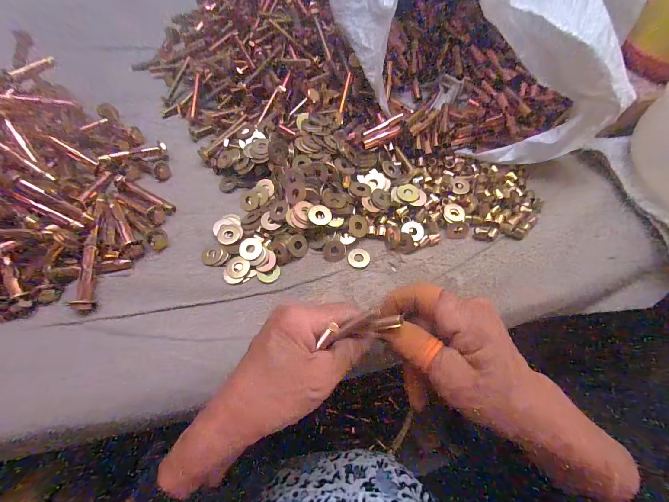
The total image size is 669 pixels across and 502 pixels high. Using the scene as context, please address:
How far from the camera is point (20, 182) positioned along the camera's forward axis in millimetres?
250

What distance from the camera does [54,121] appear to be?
31.1 cm

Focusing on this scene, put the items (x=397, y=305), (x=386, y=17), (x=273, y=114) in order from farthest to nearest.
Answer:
(x=273, y=114) > (x=386, y=17) > (x=397, y=305)

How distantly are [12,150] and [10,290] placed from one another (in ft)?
0.405

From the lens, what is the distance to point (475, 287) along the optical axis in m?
0.273

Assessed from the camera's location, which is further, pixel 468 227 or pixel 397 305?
pixel 468 227

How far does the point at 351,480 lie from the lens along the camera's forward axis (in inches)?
11.14

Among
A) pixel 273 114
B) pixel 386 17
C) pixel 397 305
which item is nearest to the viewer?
pixel 397 305

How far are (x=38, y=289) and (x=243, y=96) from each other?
270 mm

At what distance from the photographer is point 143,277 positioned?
27.1 cm

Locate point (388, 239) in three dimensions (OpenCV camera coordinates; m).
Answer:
(0.052, -0.011, 0.291)

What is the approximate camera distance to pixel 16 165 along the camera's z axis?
0.257m

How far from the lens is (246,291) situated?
0.895ft

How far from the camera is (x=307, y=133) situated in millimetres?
298

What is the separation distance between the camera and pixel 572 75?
25.4 centimetres

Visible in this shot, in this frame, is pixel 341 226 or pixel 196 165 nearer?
pixel 341 226

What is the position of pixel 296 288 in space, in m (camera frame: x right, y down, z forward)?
(-0.034, 0.033, 0.273)

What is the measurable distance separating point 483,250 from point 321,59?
0.876 ft

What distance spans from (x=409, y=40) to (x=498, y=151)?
167 millimetres

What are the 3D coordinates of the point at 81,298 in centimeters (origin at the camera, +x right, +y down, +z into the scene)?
(-21.1, 3.9, 25.3)

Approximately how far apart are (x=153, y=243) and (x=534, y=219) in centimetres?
36.6

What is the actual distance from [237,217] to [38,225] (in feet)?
0.515

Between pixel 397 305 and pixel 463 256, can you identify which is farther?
pixel 463 256
